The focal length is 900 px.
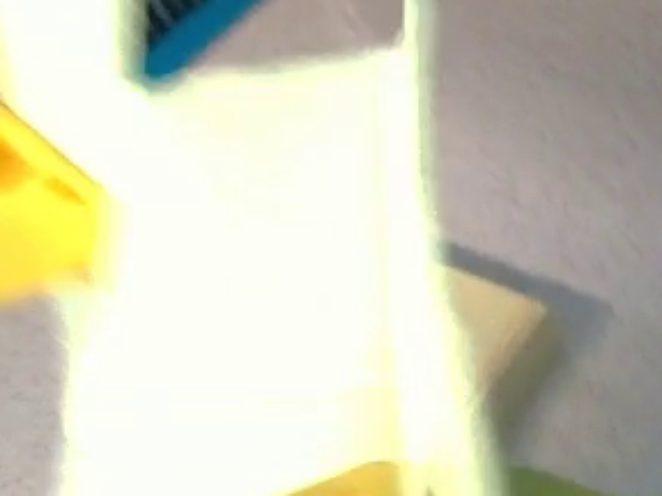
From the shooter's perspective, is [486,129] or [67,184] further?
[486,129]

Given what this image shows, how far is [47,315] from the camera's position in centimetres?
69.0

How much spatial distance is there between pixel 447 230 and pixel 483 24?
0.210 metres

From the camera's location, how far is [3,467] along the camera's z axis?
2.003 ft

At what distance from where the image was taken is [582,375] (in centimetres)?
46.9

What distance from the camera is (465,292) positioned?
483 millimetres

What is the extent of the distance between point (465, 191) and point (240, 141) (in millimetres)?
427

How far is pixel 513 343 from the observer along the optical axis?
45.4 centimetres

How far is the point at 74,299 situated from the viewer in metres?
0.191

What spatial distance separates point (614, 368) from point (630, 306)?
39mm

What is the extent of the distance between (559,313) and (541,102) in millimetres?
179

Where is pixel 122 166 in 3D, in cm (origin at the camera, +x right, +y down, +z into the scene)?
(-3.9, -1.6, 17.4)

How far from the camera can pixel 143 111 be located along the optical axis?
17.4 centimetres

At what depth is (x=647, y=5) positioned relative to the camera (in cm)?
62.5

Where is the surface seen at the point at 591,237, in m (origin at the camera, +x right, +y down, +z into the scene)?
(0.154, -0.006, 0.520)

